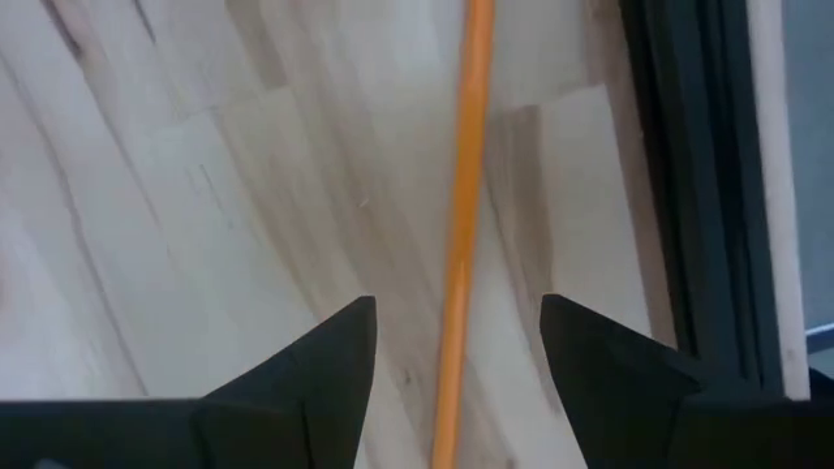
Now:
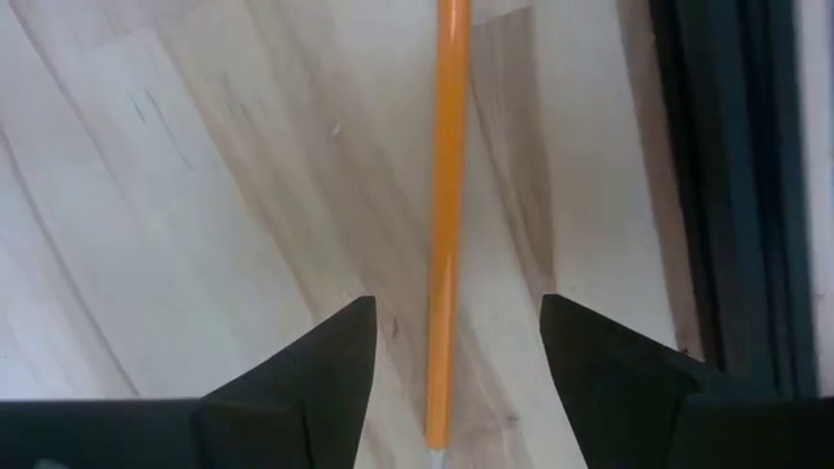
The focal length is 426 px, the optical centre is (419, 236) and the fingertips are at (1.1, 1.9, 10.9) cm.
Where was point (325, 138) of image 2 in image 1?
[353, 208]
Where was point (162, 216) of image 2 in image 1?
[200, 267]
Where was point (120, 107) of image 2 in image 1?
[175, 176]
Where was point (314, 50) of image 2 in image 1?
[350, 136]
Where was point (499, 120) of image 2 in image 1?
[507, 197]
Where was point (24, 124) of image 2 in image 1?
[88, 187]
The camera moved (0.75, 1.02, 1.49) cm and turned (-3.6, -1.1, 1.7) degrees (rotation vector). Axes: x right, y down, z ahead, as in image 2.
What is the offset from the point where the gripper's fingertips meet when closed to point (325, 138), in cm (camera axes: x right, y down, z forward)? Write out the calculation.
Same point in image 1: (353, 208)
Lens distortion: small
Without the rotation = (353, 208) rotated by (3.6, 1.1, -1.7) degrees = (360, 183)
Parallax in y = 183 − 138 = 45 px
Pixels from centre = 183 − 236 = -53 px
Depth = (focal length × move down − pixels from centre × move ahead) / parallax = (426 × 1.02 − (-53) × 1.49) / 45 = (434.52 − (-78.97)) / 45 = 513.49 / 45 = 11.4 cm
Right of the camera = (x − centre x) × depth / focal length = (325 − 419) × 11.4 / 426 = -2.5 cm
Down from the camera = (y − centre y) × depth / focal length = (138 − 236) × 11.4 / 426 = -2.6 cm
Offset = (right, down, depth) − fingertips = (-2.5, -2.6, 11.4) − (1.1, 1.9, 10.9) = (-3.6, -4.5, 0.5) cm
If I closed now, would that point be between the fingertips? no
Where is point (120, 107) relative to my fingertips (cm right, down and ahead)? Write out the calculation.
Same point in image 1: (175, 176)
Lens distortion: small
Without the rotation = (175, 176) rotated by (3.6, 1.1, -1.7) degrees = (181, 156)
Parallax in x = 181 − 120 = 61 px
Pixels from centre = 181 − 419 = -238 px
Depth = (focal length × move right − pixels from centre × move ahead) / parallax = (426 × 0.75 − (-238) × 1.49) / 61 = (319.5 − (-354.62)) / 61 = 674.12 / 61 = 11.1 cm
Right of the camera = (x − centre x) × depth / focal length = (120 − 419) × 11.1 / 426 = -7.8 cm
Down from the camera = (y − centre y) × depth / focal length = (107 − 236) × 11.1 / 426 = -3.4 cm
Offset = (right, down, depth) − fingertips = (-7.8, -3.4, 11.1) − (1.1, 1.9, 10.9) = (-8.9, -5.3, 0.2) cm
If I closed now, would that point be between the fingertips? no
